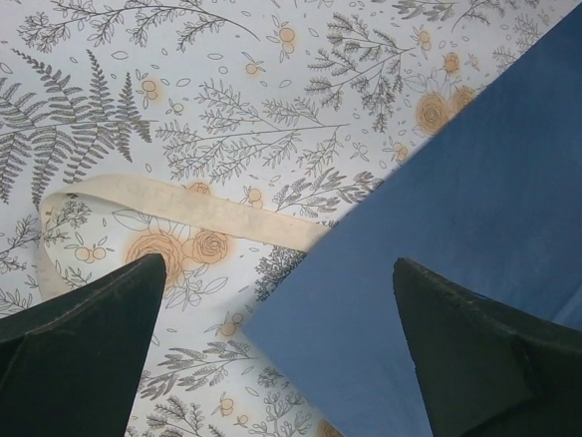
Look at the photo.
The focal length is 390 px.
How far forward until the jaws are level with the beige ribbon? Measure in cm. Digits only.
10.7
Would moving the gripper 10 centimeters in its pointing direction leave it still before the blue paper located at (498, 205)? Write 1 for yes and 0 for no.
1
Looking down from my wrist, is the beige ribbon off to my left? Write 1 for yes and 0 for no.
1
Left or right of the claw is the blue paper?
right
